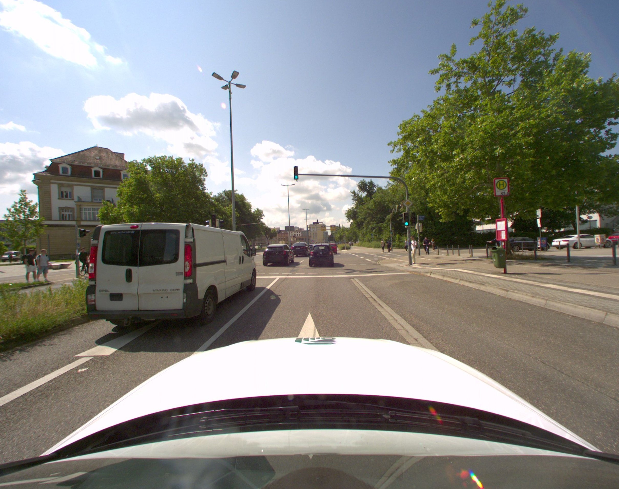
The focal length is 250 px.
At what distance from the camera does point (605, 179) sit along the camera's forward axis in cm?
1147

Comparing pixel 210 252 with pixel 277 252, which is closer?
pixel 210 252

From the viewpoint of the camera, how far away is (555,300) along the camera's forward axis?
4.86 metres

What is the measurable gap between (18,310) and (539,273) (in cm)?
1279

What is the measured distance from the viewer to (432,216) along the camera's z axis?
1628 inches

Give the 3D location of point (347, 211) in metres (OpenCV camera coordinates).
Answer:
(11.16, -9.63, 72.74)

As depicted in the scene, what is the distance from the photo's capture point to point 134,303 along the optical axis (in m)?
3.94

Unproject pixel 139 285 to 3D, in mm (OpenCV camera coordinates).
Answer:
(-2663, 642, 3935)

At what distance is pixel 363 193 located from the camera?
2870 inches

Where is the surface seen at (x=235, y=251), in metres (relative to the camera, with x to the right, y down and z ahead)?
(-1.93, 0.16, 6.48)

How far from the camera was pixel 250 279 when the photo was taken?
8048 mm

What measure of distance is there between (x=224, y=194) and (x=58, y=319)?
6822cm

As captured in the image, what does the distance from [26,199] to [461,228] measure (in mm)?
59648

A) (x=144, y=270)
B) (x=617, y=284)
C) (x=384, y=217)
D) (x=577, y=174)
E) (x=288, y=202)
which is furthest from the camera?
(x=384, y=217)

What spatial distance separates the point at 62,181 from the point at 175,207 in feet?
92.7

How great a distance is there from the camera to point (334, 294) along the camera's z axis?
751 centimetres

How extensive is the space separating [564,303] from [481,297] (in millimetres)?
1520

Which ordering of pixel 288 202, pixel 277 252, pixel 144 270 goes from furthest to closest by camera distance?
1. pixel 288 202
2. pixel 277 252
3. pixel 144 270

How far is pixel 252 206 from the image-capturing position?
76.3m

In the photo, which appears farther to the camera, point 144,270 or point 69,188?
point 69,188

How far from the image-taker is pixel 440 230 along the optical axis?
3851 cm

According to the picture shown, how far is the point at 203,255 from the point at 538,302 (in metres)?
6.91
